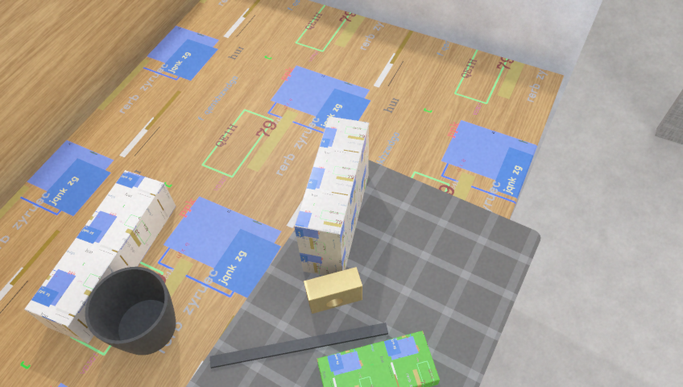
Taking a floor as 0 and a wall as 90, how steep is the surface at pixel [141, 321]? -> 0 degrees
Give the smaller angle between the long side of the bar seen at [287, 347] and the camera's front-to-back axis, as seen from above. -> 82 degrees
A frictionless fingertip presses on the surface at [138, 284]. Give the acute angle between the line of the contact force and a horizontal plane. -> 8 degrees
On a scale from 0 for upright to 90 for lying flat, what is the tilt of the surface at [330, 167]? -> 90 degrees
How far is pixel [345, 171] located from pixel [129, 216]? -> 27.7 cm
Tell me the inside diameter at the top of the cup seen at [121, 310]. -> 8.3 cm
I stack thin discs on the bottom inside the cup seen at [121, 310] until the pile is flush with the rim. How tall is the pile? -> 6.5 cm
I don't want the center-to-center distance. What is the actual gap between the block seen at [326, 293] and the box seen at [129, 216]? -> 21.9 cm
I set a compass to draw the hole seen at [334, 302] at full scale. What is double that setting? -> 2.0 cm
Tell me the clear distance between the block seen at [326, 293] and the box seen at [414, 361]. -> 6.0 cm
